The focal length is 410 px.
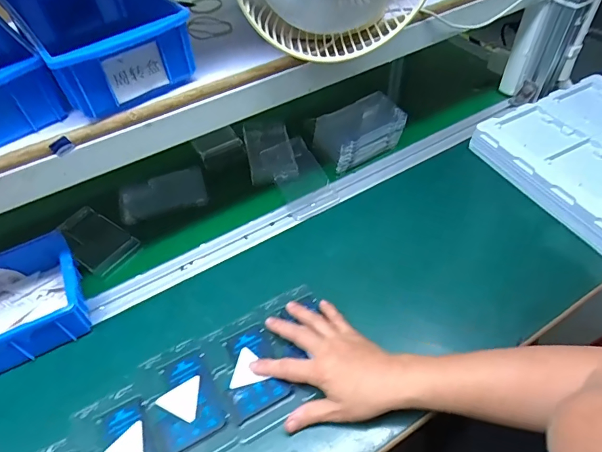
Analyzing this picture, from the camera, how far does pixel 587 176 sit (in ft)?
1.87

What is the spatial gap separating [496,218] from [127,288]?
0.53 meters

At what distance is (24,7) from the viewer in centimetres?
44.8

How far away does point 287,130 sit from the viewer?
0.72 metres

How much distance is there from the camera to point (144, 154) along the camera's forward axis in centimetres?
45.4

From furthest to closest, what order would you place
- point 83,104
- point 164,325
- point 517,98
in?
1. point 517,98
2. point 164,325
3. point 83,104

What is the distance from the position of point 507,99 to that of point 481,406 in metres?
0.55

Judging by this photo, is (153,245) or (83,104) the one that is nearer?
(83,104)

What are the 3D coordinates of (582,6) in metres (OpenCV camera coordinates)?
(0.411, -0.320, 0.603)

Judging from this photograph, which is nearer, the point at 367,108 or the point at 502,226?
the point at 502,226

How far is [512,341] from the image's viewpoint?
0.50m

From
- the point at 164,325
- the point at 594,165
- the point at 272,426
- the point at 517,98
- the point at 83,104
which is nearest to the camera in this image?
the point at 83,104

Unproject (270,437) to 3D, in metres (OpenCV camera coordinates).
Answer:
(-0.032, 0.216, 0.423)

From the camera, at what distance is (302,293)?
522mm

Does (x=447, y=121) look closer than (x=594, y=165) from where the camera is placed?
No

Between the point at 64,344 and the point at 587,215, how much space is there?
667 millimetres

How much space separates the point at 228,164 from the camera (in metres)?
0.69

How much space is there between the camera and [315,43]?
468 mm

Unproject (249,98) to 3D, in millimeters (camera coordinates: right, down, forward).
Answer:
(-60, -150, 484)

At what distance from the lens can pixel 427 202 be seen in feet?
2.09

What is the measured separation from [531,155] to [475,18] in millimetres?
208

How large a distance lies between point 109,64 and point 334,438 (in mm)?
418

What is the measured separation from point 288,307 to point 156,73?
0.958ft
